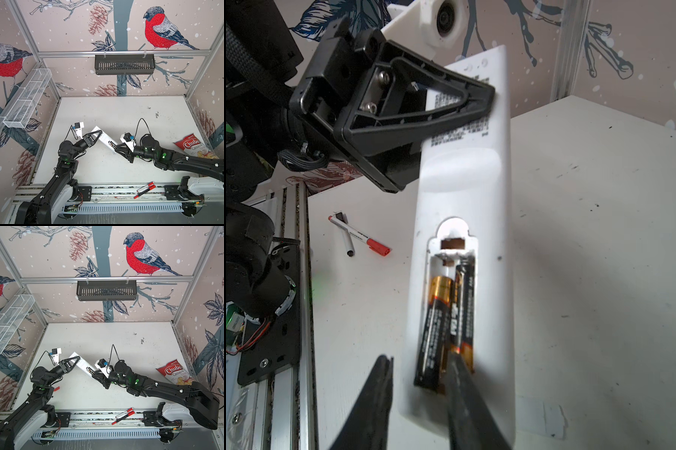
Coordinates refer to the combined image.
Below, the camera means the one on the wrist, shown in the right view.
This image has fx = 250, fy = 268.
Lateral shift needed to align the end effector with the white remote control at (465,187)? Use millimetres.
right 24 mm
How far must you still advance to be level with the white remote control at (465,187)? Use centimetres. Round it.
6 cm
